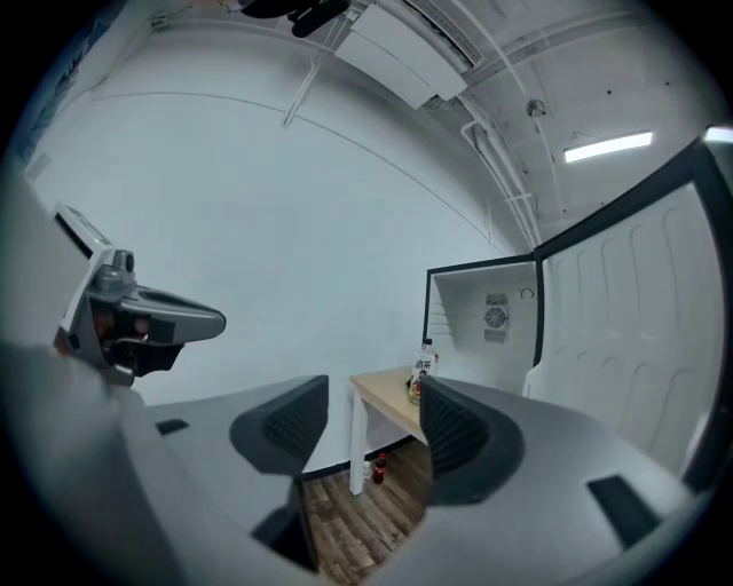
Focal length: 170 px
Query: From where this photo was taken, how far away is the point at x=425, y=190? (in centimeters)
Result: That's 136.8 centimetres.
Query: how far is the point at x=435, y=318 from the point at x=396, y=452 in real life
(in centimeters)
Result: roughly 114.3 centimetres
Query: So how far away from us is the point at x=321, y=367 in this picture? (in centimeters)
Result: Depth: 81.6 centimetres.
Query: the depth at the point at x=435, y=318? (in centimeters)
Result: The camera is 65.6 centimetres from the point at x=435, y=318.
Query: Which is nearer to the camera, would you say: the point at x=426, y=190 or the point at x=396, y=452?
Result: The point at x=396, y=452 is closer to the camera.
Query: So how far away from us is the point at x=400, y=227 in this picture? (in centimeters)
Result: Roughly 116.5 centimetres.
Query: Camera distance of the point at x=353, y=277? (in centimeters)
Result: About 94.2 centimetres.
